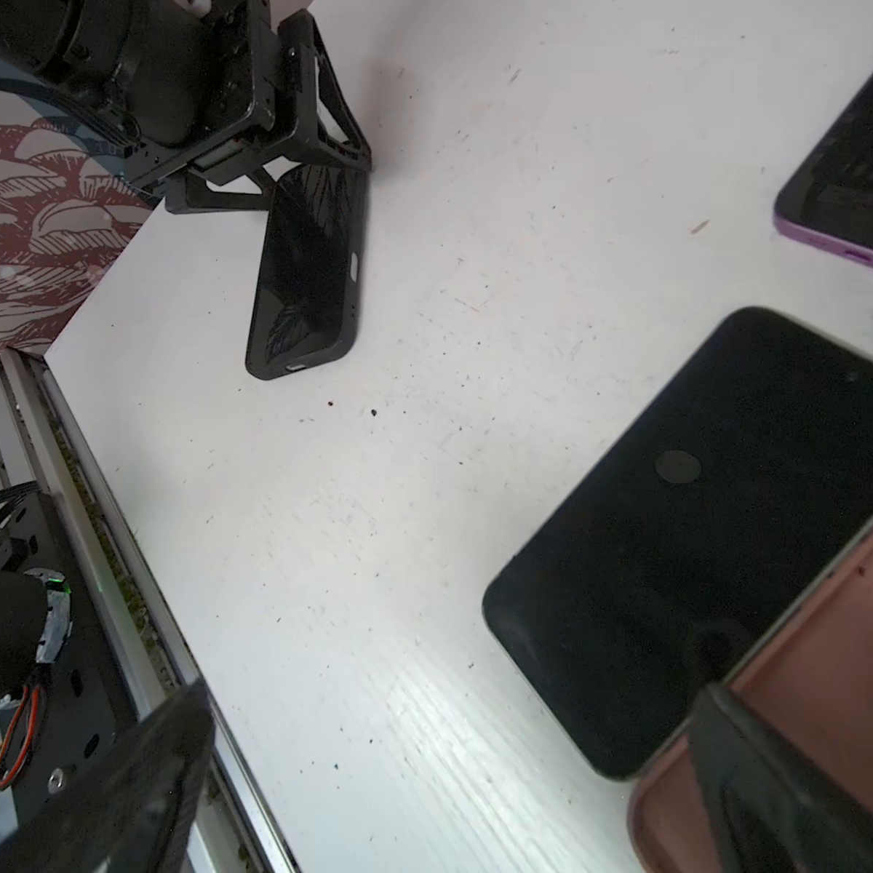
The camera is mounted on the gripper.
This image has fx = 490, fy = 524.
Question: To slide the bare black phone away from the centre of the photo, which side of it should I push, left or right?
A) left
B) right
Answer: A)

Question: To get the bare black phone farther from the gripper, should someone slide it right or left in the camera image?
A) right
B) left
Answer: A)

